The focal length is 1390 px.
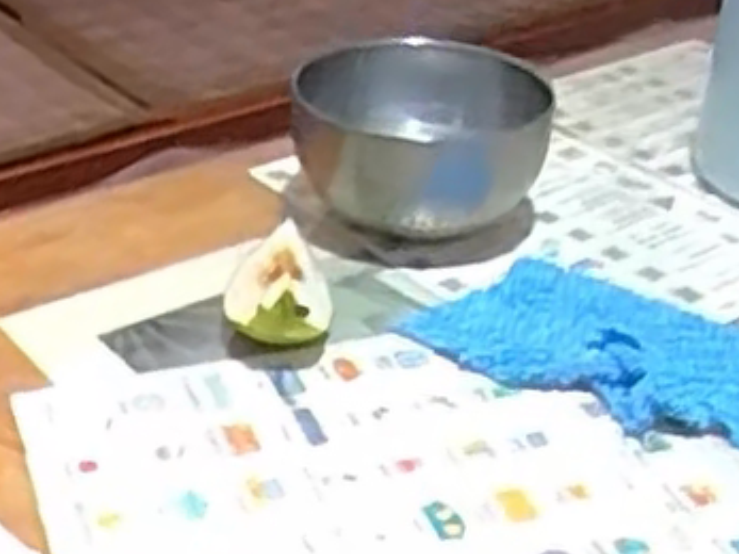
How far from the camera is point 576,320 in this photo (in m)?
0.72

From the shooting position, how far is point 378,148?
788mm

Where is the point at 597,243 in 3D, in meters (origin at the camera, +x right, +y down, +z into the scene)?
(0.134, -0.019, 0.828)

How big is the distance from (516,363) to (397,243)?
12.9 centimetres

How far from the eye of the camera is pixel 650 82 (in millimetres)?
1034

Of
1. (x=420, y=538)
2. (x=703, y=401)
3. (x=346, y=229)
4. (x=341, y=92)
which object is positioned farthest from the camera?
(x=341, y=92)

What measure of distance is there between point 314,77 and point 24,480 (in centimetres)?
37.6

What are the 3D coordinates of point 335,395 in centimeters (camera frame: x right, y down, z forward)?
(-1.7, 5.8, 67.5)

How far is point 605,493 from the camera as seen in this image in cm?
61.6

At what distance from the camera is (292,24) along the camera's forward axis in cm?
153.8

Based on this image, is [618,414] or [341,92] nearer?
[618,414]

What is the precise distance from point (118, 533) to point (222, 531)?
44mm

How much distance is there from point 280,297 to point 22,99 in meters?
0.74

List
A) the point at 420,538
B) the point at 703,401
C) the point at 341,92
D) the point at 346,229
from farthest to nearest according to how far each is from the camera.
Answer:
the point at 341,92 > the point at 346,229 > the point at 703,401 > the point at 420,538

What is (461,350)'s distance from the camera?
706 millimetres

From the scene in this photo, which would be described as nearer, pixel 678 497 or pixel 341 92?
pixel 678 497

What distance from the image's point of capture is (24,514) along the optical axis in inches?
23.23

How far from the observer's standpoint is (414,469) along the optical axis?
62.8cm

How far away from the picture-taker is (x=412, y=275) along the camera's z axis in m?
0.79

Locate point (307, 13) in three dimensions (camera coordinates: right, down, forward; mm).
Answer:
(-68, -290, 1541)

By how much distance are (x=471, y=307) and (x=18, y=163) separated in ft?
1.92

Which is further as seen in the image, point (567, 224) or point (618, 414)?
point (567, 224)

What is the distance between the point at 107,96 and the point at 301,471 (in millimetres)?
797
